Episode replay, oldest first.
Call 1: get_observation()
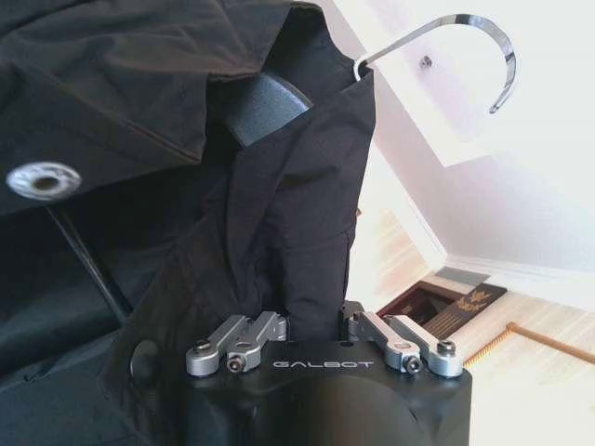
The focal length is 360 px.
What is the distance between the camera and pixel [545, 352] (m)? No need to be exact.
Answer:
2.0 m.
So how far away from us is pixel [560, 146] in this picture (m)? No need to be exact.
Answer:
1.8 m.
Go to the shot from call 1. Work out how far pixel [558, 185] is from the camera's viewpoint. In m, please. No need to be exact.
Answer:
2.0 m.
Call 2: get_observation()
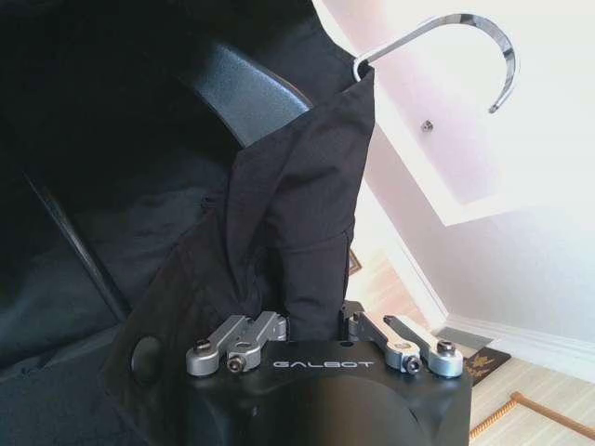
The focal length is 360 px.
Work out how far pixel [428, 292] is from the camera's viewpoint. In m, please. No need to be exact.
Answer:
3.9 m.
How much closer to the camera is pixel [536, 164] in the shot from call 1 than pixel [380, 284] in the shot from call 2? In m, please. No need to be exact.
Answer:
1.8 m.
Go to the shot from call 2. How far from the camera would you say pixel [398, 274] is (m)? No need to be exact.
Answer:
3.8 m.
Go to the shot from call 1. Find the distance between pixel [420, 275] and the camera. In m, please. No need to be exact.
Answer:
3.9 m.
